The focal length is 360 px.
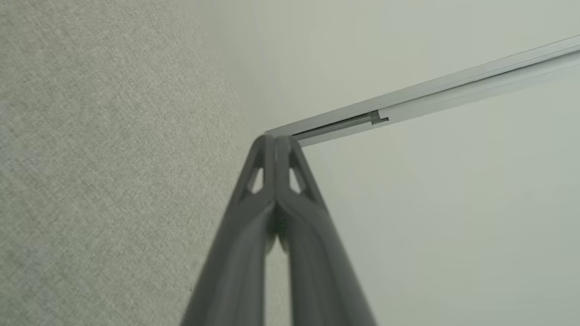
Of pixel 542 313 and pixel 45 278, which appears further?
pixel 542 313

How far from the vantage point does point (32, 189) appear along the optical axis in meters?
0.16

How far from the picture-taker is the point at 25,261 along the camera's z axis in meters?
0.15

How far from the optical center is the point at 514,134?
721 millimetres

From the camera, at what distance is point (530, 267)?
0.90 m

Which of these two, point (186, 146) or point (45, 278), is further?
point (186, 146)

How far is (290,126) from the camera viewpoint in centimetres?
77.3

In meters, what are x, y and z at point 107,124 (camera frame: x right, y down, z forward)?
(-0.104, -0.022, 0.204)

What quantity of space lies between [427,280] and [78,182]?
95.6cm

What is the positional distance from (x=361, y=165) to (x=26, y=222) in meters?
0.71

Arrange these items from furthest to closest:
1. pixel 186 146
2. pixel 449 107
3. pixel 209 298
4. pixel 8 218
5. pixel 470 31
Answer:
1. pixel 449 107
2. pixel 470 31
3. pixel 186 146
4. pixel 8 218
5. pixel 209 298

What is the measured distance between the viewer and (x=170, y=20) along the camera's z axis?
0.30m

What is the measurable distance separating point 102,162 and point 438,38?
620mm

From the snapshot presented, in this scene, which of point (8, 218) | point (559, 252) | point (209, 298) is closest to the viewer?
point (209, 298)

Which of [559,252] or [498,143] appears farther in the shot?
[559,252]

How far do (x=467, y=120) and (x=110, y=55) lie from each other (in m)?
0.68

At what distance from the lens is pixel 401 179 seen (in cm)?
81.6

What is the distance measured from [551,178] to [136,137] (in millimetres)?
840

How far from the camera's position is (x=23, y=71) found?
0.17 meters

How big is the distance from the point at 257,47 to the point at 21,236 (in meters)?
0.60

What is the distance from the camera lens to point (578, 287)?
910 mm

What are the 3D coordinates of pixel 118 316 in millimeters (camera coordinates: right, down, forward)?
(-85, 76, 185)

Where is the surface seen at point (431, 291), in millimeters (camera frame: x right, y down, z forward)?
(369, 334, 985)
